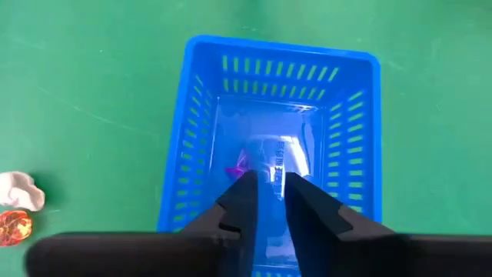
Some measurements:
The distance from the fingertips to the blue tray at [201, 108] is 7.8cm.
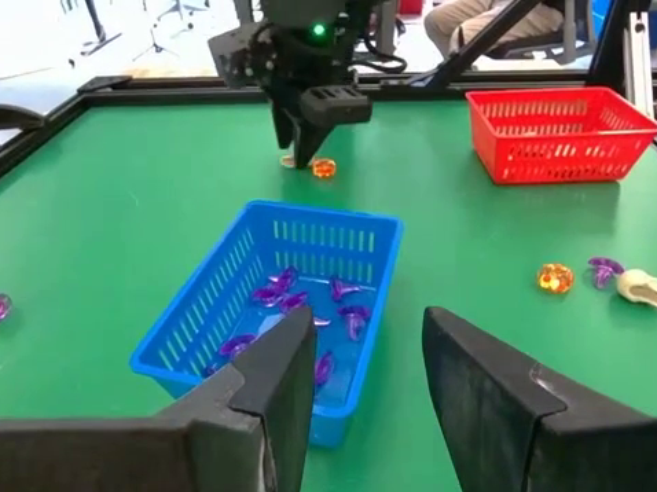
The distance from the fingertips to the blue tray at [238, 292] is 20.3cm.
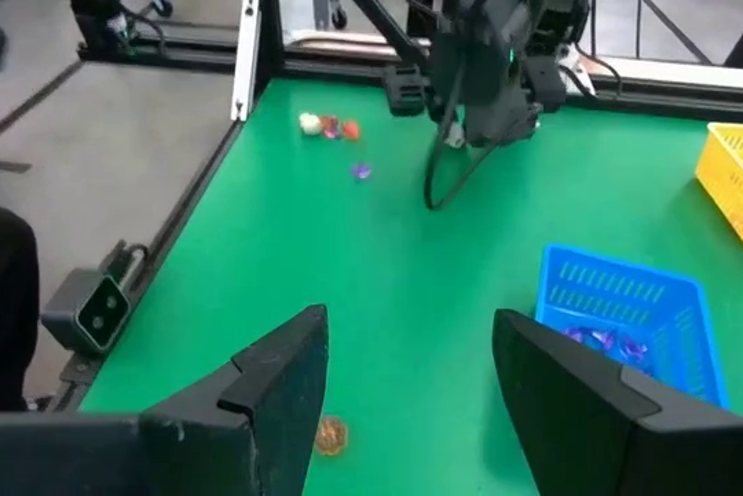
The distance from the fingertips to the blue tray at [629, 314] is 31.4cm.
